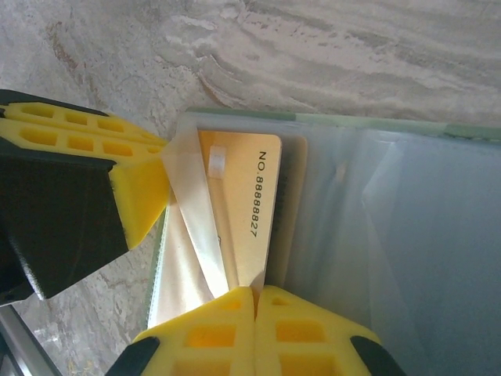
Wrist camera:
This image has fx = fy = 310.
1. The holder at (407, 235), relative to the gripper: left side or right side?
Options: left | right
right
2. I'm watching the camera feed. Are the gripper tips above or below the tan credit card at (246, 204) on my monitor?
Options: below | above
below
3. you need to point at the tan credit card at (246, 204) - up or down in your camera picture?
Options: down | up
up
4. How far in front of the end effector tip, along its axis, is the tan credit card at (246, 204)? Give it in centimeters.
1.2 cm
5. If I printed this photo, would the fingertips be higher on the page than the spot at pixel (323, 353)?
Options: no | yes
yes
